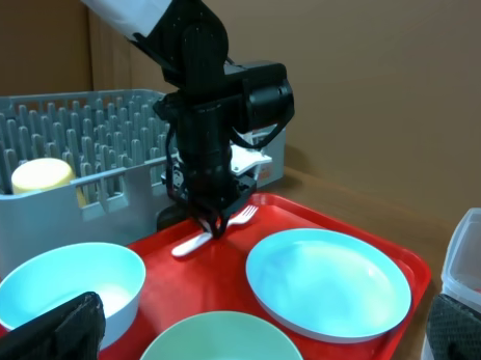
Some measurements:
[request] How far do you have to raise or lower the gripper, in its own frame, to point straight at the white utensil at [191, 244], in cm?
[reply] Down by 17.7cm
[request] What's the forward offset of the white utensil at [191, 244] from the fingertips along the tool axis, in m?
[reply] 0.290m
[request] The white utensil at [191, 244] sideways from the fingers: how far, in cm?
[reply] Left by 9.7cm
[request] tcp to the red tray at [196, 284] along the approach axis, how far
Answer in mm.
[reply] 222mm
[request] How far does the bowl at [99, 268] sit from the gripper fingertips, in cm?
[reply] 30.7cm
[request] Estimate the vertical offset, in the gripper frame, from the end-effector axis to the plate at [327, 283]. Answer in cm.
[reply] Down by 19.5cm
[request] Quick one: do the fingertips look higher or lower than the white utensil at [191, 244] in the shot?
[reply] Lower
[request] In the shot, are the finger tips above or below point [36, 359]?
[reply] Above
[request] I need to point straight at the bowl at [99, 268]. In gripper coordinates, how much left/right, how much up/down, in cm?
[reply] Left by 17.3cm, down by 14.9cm
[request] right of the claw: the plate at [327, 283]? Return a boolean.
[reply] True
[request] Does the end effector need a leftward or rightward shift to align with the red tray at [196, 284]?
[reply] Left
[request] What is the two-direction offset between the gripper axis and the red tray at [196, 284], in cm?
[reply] Left by 7.8cm, down by 18.4cm
